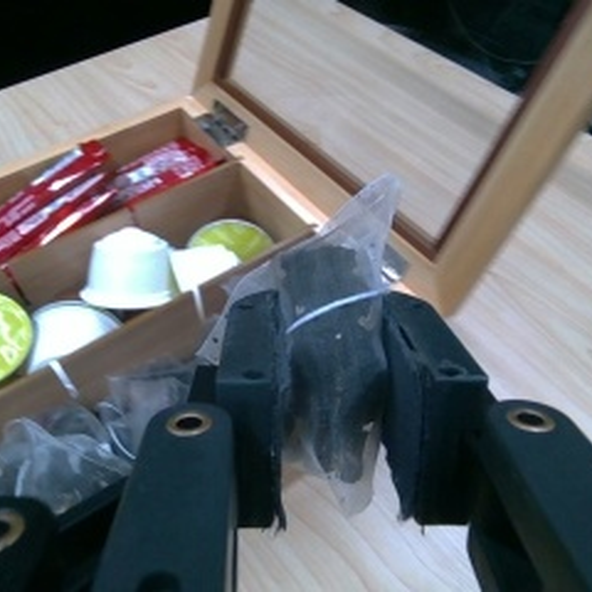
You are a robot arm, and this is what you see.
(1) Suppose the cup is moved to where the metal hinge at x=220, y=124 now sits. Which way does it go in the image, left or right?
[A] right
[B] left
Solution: [A] right
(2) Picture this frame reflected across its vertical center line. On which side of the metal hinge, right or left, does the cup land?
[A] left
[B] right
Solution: [B] right
